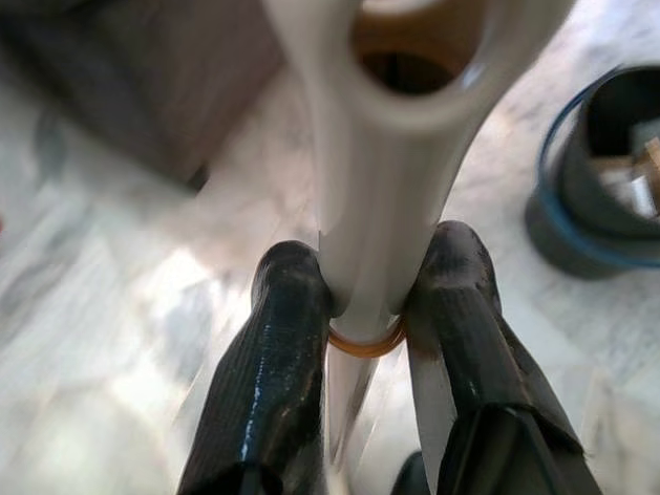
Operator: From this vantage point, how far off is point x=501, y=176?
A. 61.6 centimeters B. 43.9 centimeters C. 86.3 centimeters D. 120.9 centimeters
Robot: C
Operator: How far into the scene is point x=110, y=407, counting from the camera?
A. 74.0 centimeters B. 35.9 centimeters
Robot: A
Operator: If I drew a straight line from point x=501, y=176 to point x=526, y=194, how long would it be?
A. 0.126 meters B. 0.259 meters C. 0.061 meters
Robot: C
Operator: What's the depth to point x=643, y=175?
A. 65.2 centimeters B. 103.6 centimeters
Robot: A
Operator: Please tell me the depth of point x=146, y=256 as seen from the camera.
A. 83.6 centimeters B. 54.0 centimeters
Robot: A
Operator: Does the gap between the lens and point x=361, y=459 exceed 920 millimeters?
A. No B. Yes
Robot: A
